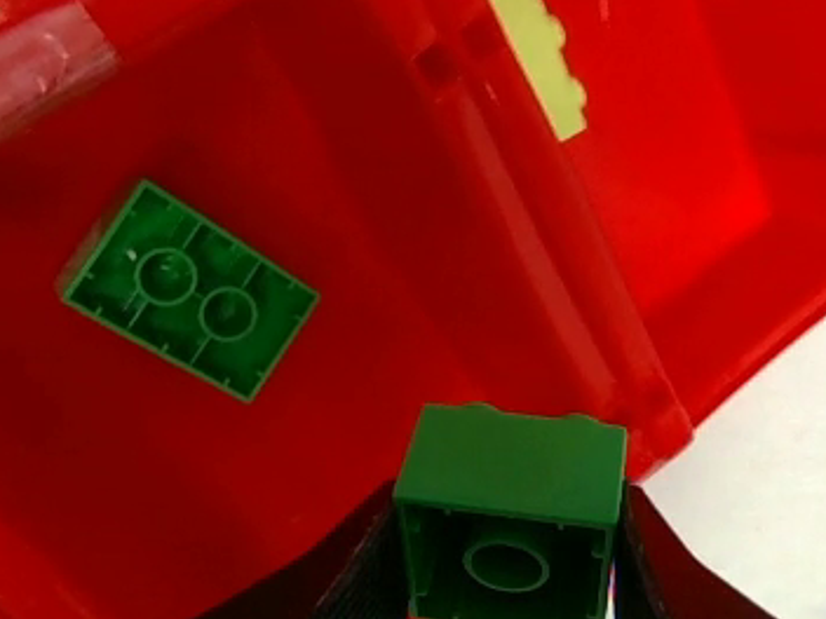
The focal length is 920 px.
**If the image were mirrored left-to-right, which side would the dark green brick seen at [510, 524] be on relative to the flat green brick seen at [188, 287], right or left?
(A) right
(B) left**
B

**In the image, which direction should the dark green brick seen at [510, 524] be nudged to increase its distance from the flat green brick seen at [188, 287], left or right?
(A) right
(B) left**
A

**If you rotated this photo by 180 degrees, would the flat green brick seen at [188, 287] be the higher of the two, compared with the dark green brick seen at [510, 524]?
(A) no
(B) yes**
A

